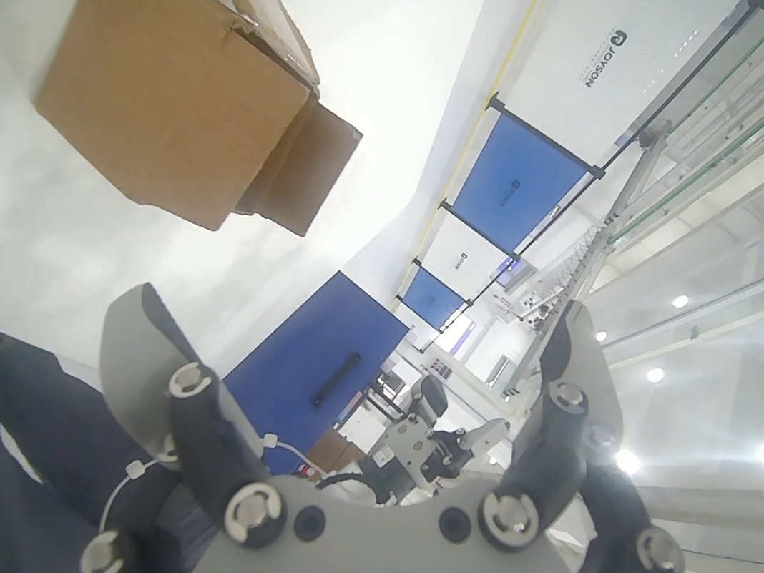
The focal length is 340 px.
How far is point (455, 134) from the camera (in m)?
3.090
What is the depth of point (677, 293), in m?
5.301
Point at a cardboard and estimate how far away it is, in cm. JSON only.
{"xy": [162, 86], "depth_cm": 14.3}
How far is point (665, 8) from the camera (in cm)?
202.7
